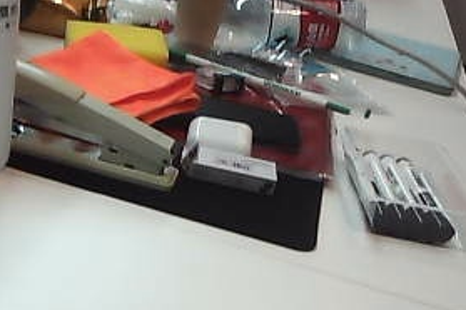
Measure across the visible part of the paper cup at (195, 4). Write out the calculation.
Real size ≈ 5.9 cm
Edge pixels: (177, 3), (225, 8)
Apparent size = √((225 - 177)² + (8 - 3)²) = 48 px
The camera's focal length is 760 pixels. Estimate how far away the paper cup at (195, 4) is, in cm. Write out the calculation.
Distance from the camera = focal length · real size / apparent size = 760 · 5.9 / 48 = 93.4 cm
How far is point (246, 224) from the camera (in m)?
0.560
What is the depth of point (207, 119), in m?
0.654
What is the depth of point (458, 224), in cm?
62.8
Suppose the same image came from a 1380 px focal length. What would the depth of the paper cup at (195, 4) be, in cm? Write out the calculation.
Distance from the camera = focal length · real size / apparent size = 1380 · 5.9 / 48 = 169.6 cm
